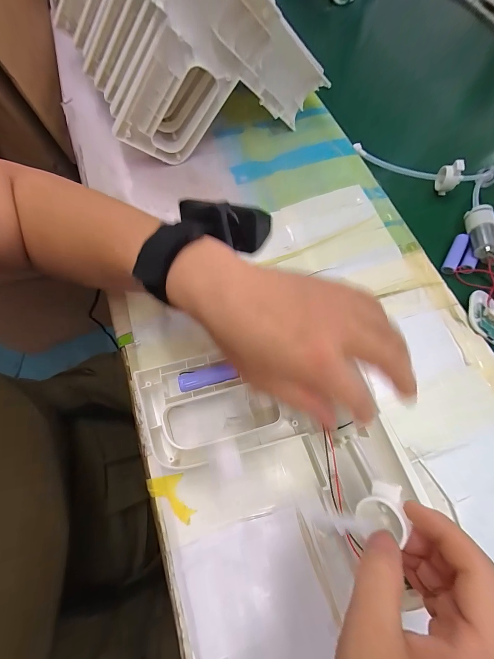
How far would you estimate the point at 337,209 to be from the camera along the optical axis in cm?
32.6

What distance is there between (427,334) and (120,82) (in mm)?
423

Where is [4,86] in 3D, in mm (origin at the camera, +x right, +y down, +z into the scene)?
(-299, -299, 339)

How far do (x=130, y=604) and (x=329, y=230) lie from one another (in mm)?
444

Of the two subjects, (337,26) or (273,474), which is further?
(337,26)

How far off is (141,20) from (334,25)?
0.86 metres

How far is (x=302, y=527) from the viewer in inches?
8.72

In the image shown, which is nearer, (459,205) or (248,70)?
(248,70)

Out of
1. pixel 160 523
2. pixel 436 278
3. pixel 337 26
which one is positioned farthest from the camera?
pixel 337 26

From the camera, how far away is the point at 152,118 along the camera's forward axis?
308 mm

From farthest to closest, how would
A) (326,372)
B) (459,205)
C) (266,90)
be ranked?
(459,205) > (266,90) > (326,372)

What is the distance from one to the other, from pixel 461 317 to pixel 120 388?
44.7 cm

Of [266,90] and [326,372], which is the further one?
[266,90]

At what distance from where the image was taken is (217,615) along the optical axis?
19.9cm

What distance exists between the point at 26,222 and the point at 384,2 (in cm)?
104.5

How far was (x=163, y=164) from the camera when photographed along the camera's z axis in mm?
353

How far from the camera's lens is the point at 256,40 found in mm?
305

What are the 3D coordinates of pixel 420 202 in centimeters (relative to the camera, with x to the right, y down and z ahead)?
(24.0, -17.5, 37.9)

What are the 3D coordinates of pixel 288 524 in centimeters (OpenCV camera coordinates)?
(3.4, 15.8, 22.2)

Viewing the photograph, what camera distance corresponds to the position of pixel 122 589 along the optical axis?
27.0 cm

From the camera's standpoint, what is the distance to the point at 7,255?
21.2 cm

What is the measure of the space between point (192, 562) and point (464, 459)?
237mm

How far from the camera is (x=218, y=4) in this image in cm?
26.0
